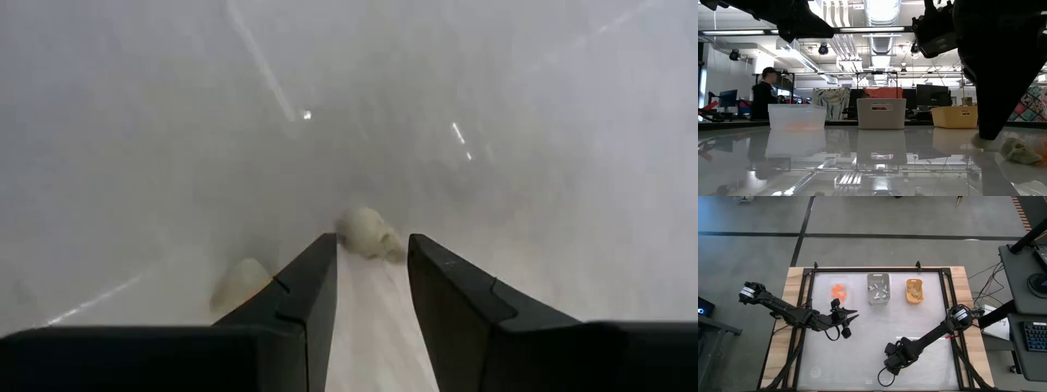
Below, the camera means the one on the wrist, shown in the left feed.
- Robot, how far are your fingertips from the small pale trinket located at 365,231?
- About 15mm.
